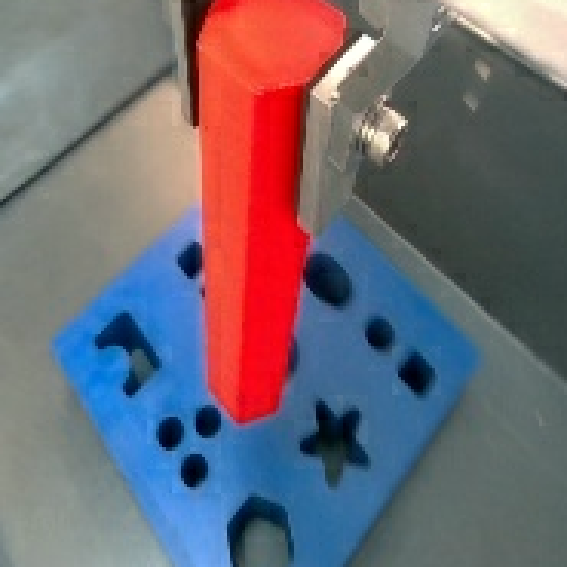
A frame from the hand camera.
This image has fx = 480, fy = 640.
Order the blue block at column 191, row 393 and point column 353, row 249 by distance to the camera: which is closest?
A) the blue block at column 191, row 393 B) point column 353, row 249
A
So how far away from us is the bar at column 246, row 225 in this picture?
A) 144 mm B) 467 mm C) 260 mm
A
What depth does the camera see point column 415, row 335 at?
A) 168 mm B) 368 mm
B
